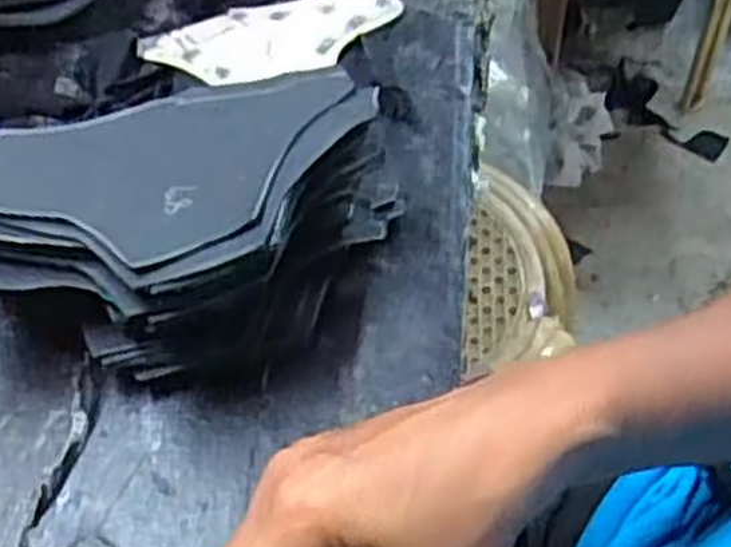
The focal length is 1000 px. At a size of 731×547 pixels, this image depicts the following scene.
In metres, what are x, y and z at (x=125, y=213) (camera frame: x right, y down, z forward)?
(-0.085, -0.021, 0.357)

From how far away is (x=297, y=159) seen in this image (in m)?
0.38

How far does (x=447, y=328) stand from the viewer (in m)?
0.41

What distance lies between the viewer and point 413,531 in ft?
0.93

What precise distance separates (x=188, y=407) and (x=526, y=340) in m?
0.45

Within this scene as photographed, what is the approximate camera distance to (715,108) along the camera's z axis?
5.266 ft

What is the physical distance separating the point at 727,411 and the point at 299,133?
0.604 feet

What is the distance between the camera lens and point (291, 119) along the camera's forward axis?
1.278 ft

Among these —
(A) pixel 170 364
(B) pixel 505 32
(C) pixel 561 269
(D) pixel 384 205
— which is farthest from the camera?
(B) pixel 505 32

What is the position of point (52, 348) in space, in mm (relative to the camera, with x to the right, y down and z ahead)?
(-128, 31, 407)

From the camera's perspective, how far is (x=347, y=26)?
53.4cm

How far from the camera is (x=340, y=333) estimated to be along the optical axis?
16.15 inches

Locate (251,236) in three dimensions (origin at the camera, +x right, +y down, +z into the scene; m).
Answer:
(-0.039, -0.012, 0.347)

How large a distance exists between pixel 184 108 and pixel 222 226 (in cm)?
6.8

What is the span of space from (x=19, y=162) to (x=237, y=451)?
0.438 feet

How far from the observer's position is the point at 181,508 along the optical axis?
364 mm

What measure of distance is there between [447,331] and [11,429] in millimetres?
177

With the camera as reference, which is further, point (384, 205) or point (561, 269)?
point (561, 269)

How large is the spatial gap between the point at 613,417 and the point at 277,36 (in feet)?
0.98

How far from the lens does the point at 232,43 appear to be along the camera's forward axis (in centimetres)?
52.2

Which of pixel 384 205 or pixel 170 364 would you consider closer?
pixel 170 364

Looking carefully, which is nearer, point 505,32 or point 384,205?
point 384,205

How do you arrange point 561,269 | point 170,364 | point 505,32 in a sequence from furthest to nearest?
point 505,32 → point 561,269 → point 170,364
